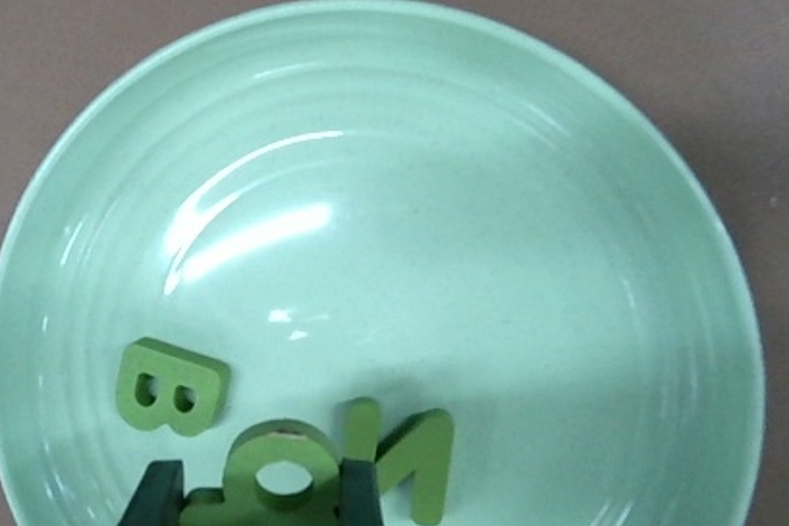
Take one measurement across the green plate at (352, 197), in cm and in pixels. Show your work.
Real span ≈ 18.9 cm
Edges: (5, 245), (759, 354)
Span in the image = √((759 − 5)² + (354 − 245)²) = 762 px
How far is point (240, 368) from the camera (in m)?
0.217
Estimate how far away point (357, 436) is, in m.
0.205
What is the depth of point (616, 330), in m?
0.194
